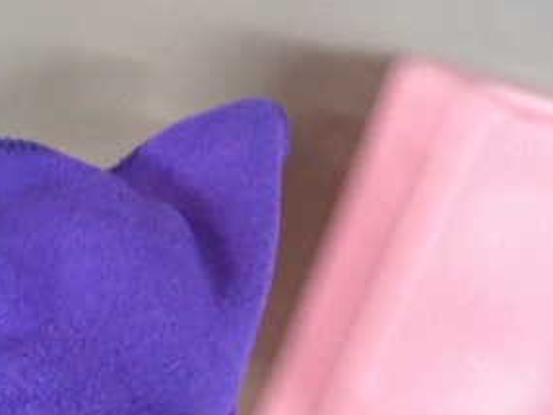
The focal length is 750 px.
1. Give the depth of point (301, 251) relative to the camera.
409 millimeters
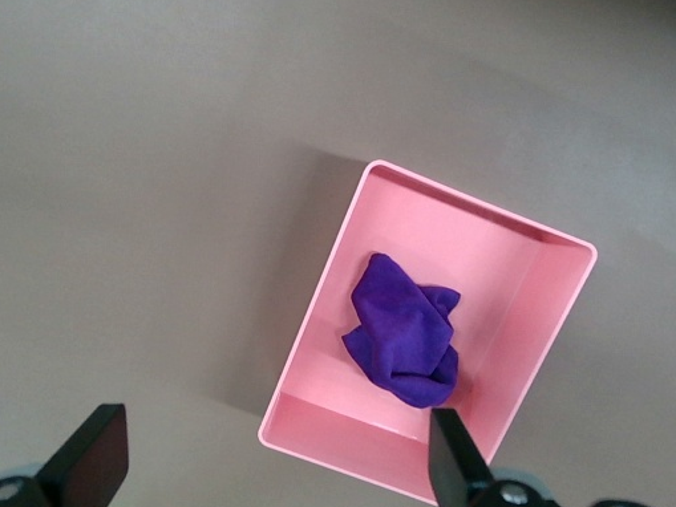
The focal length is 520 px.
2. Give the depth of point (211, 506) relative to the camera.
684 millimeters
